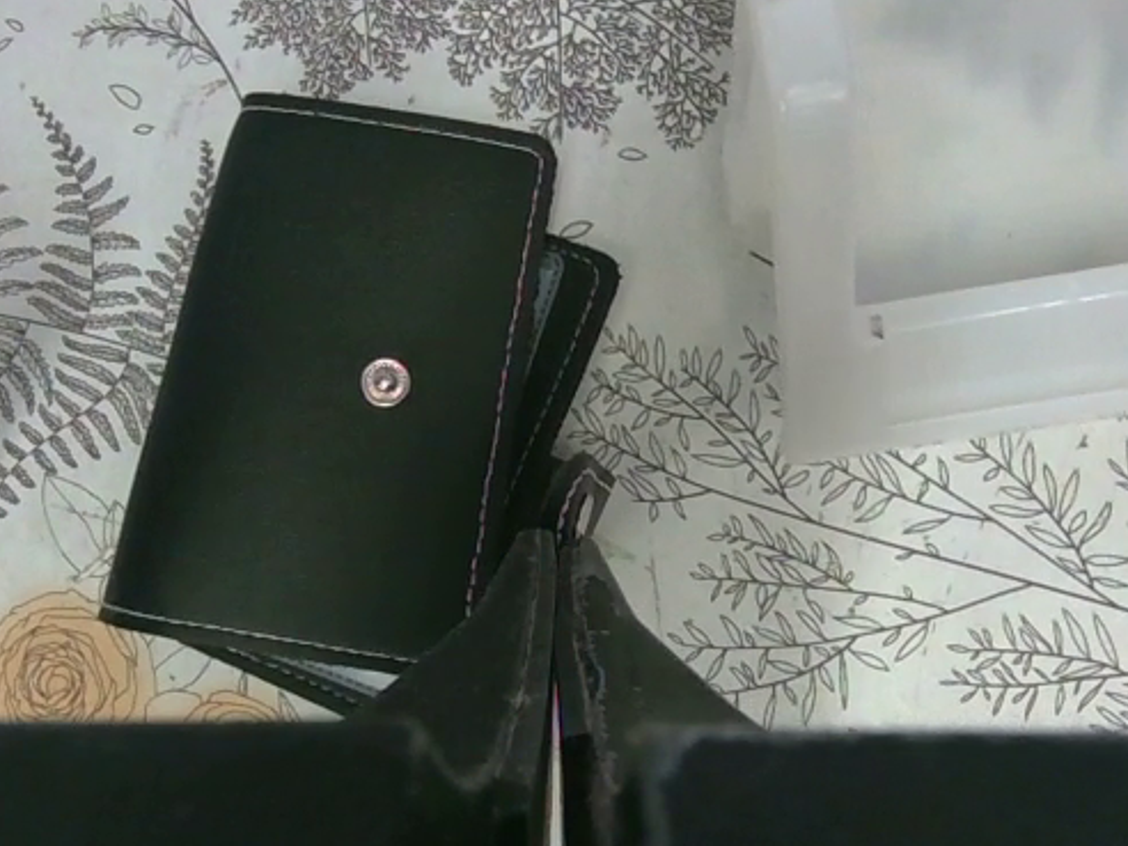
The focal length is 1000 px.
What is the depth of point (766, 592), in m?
0.191
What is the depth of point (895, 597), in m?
0.188
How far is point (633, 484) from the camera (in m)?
0.196
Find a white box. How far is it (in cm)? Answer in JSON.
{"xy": [1124, 143], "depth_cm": 19.1}
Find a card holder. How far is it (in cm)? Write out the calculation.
Position in the image: (315, 519)
Edge pixels: (284, 657), (409, 114)
Size in the image = √((409 − 284)² + (657 − 114)²) = 557 px
Physical size ≈ 10.5 cm
Depth = focal length × physical size ÷ size in the image = 1000 × 10.5 ÷ 557 = 18.9 cm
